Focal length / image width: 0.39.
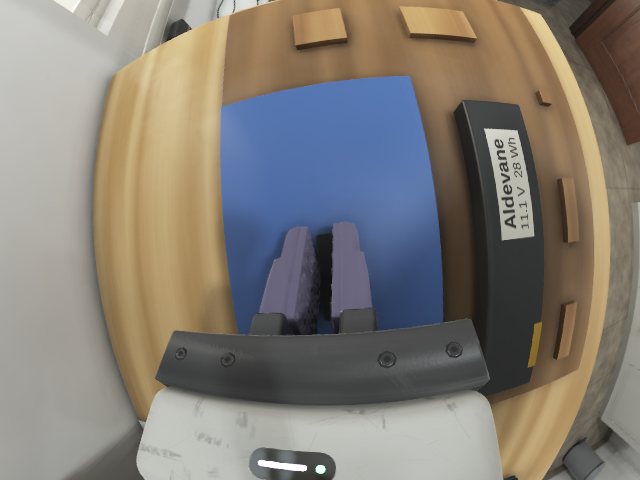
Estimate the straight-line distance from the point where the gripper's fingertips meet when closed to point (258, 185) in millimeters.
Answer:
59

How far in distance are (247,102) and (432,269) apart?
15.8 centimetres

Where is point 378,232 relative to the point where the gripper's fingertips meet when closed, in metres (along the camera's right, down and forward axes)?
(0.029, -0.011, 0.007)

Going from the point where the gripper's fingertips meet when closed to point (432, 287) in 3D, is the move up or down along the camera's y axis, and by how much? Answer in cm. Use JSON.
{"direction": "down", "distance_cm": 2.0}

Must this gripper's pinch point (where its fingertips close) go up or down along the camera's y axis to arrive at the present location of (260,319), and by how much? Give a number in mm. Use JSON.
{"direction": "down", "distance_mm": 19}

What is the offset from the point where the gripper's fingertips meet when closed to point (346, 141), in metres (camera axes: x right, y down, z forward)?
(0.012, -0.065, 0.008)

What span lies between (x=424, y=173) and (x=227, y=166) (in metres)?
0.12

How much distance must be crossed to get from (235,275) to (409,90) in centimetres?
16.0

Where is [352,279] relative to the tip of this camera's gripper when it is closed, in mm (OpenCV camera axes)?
(8, 7, -43)

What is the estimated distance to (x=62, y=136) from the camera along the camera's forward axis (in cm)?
15.3

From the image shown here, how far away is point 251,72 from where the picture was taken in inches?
6.49

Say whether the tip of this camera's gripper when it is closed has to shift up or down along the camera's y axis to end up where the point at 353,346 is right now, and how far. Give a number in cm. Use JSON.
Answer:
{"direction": "down", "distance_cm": 2.0}

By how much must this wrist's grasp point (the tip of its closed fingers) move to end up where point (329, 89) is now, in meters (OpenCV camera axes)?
(0.003, -0.102, 0.009)

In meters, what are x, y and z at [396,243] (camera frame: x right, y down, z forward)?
(0.043, 0.002, 0.137)

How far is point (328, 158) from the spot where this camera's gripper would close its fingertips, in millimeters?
55

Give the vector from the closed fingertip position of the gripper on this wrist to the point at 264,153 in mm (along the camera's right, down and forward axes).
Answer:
(-37, -60, 15)

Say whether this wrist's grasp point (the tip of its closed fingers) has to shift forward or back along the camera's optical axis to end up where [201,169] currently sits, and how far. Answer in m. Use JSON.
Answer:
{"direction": "forward", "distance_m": 0.050}

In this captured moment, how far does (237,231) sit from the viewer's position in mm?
150

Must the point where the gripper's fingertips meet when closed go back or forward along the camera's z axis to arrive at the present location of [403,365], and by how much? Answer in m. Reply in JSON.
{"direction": "back", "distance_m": 0.077}

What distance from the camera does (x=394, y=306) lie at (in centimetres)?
13.8
